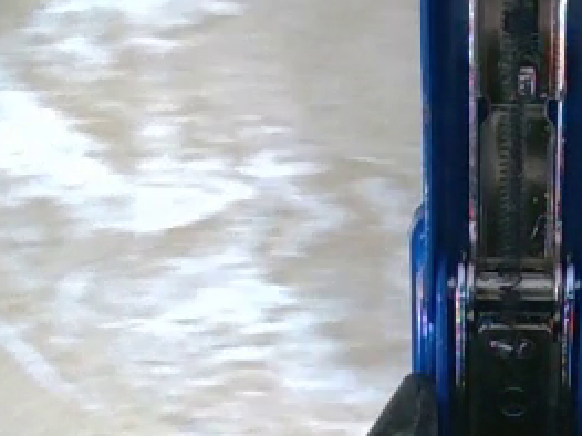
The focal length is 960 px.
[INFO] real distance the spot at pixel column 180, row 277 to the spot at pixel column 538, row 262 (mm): 70
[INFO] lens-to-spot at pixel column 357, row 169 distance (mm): 158
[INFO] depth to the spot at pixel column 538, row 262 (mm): 119
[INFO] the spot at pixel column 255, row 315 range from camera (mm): 168
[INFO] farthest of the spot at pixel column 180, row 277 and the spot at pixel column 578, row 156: spot at pixel column 180, row 277
